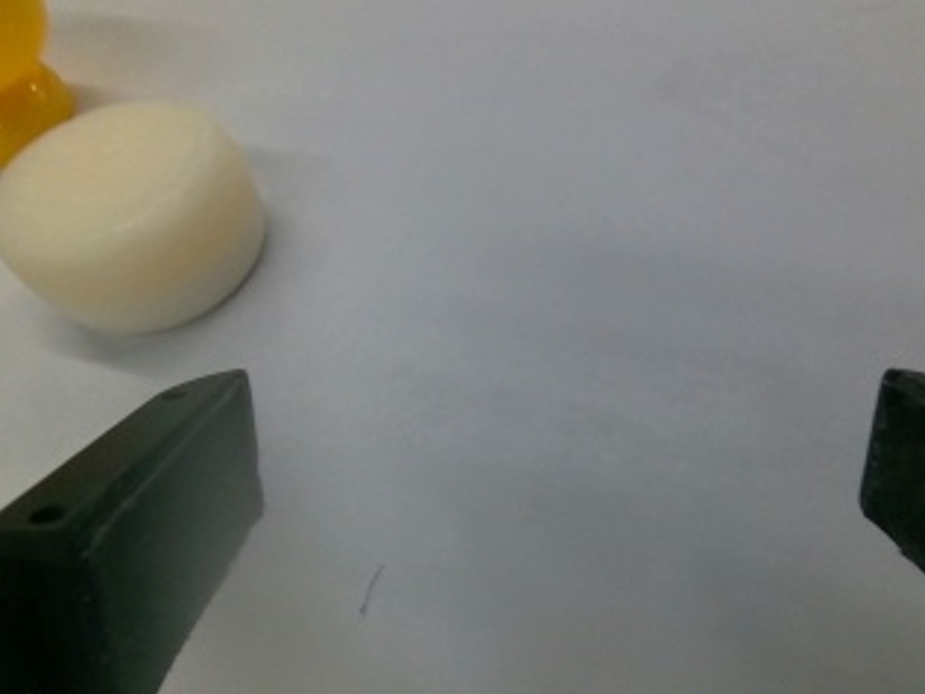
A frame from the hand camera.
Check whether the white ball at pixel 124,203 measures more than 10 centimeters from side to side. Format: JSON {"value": false}
